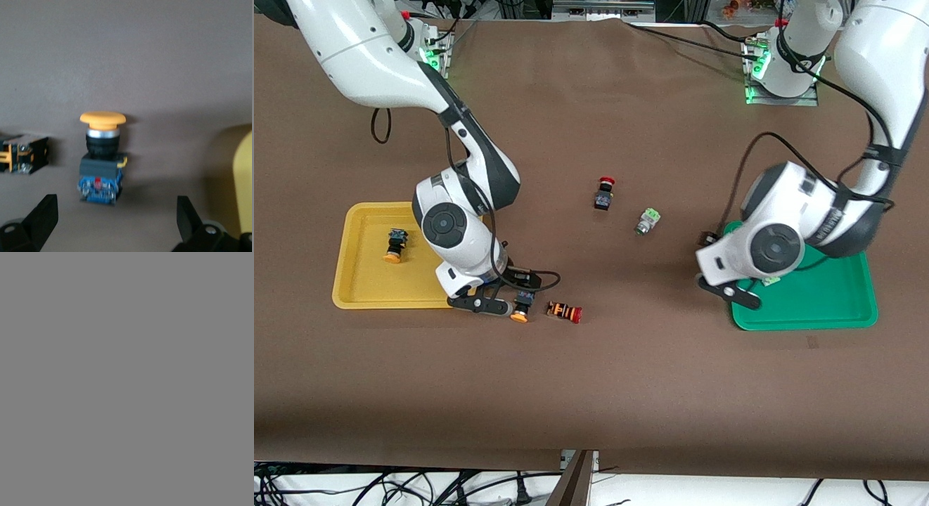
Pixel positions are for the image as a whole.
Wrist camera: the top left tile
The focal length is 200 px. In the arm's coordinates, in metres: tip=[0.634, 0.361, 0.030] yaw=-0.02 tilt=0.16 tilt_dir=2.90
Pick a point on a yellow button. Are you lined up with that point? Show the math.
Yellow button: at (102, 157)
Spot straight below the gripper: (127, 184)
Gap right in the picture ≈ -0.017 m
Gap up in the picture ≈ 0.033 m
Picture right, in the arm's axes = (cos(yaw), sin(yaw)) = (cos(-0.02), sin(-0.02)) = (1.000, -0.020)
Picture up, in the arm's axes = (-sin(yaw), cos(yaw)) = (0.020, 1.000)
Move = gap right × picture right + gap up × picture up = -0.017 × (1.000, -0.020) + 0.033 × (0.020, 1.000) = (-0.016, 0.033) m
Goal = tip + move = (0.634, 0.361) + (-0.016, 0.033) = (0.618, 0.394) m
Length of the move = √((-0.016)² + 0.033²) = 0.037 m
Lined up (within 0.02 m)? 0.037 ≥ 0.02, so no
